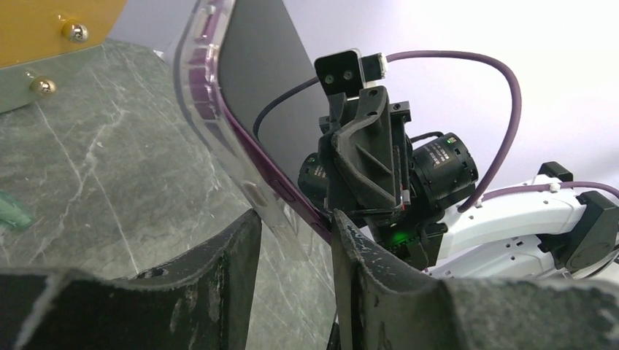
Robot, how far are your fingertips from the lilac case seen at (282, 205), in inches?
approximately 1.1 inches
What's the straight-line gap from fingertip to the green tube seen at (16, 215), in inches?
approximately 11.8 inches
